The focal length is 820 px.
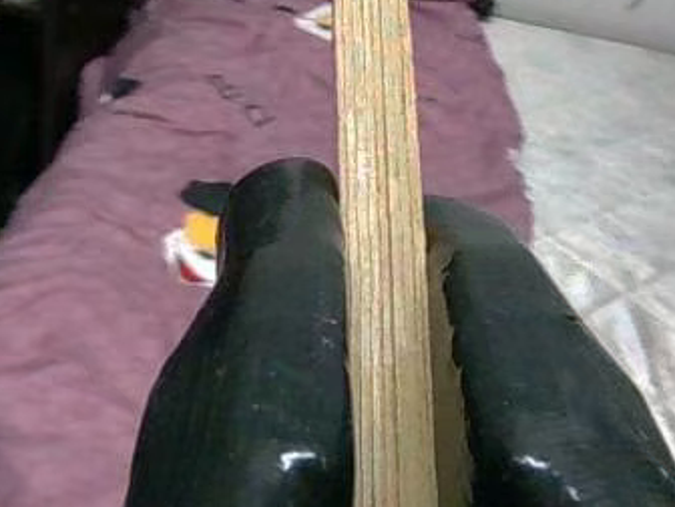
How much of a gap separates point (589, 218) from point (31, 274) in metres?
0.53

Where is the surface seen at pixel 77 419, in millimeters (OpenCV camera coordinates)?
(-154, 97, 492)

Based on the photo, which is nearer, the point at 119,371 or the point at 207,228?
the point at 119,371

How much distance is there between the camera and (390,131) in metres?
0.09

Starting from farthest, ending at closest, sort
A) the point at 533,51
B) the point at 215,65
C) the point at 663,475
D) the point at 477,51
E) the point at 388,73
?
the point at 533,51 → the point at 477,51 → the point at 215,65 → the point at 388,73 → the point at 663,475

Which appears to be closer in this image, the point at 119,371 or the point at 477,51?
the point at 119,371

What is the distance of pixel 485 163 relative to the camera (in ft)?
2.69

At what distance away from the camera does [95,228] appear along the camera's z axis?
2.106 feet

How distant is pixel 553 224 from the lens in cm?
80.4

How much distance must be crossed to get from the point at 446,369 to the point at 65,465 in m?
0.44

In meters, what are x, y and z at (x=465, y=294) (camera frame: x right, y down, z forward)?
(0.011, 0.004, 0.075)

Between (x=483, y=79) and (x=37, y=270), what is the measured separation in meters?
0.59

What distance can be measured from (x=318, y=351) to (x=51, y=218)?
624 millimetres

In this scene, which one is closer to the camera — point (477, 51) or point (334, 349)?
point (334, 349)

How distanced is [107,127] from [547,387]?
74.9 centimetres

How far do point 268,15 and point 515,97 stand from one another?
328 millimetres

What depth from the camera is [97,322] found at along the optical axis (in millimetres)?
559

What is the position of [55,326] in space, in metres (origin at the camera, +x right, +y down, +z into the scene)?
(-0.188, 0.048, 0.547)

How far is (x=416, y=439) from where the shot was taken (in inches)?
3.01

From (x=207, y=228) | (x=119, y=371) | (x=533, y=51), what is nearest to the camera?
(x=119, y=371)

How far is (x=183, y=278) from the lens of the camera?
61.6cm

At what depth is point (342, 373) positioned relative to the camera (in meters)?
0.07

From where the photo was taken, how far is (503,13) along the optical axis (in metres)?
1.29
